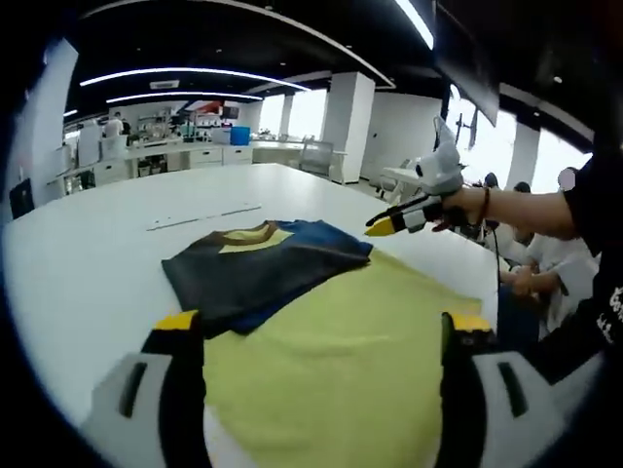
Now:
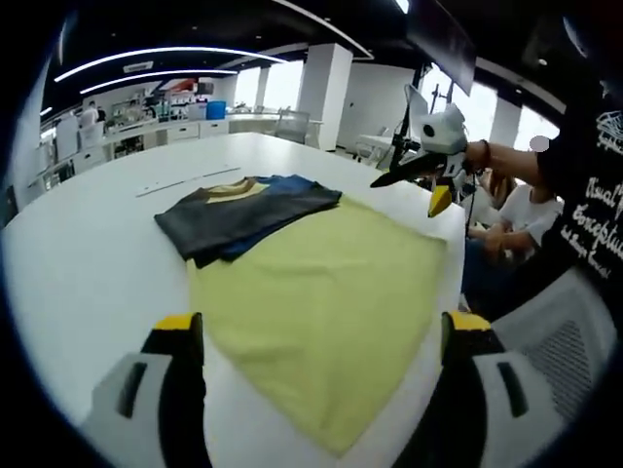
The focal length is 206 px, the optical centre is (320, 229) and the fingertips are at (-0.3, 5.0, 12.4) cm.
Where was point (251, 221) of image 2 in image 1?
[270, 285]
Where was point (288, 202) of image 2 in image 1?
[312, 258]
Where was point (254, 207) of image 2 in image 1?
[274, 263]
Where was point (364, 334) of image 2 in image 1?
[386, 426]
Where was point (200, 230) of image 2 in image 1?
[210, 291]
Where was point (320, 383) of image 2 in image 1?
out of view
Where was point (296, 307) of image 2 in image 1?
[316, 397]
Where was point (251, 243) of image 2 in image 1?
[268, 313]
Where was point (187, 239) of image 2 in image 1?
[195, 301]
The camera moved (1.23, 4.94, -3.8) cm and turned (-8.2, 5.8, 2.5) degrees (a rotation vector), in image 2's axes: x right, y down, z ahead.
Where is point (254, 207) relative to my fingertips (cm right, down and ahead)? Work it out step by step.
Match in image 1: (274, 263)
Lens distortion: too large to triangulate
Depth ~ 33.3 cm
Right of the camera ~ -11.0 cm
Down from the camera ~ -3.8 cm
Offset = (right, down, depth) - fingertips = (-11.0, -3.8, 33.3) - (-0.3, 5.0, 12.4) = (-10.7, -8.8, 20.9) cm
Would the fingertips close on that exact spot? no
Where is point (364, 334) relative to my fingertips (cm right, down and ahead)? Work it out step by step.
Match in image 1: (386, 426)
Lens distortion: too large to triangulate
Depth ~ 17.6 cm
Right of the camera ~ 4.3 cm
Down from the camera ~ 10.1 cm
Offset = (right, down, depth) - fingertips = (4.3, 10.1, 17.6) - (-0.3, 5.0, 12.4) = (4.6, 5.1, 5.2) cm
Would the fingertips close on that exact spot? no
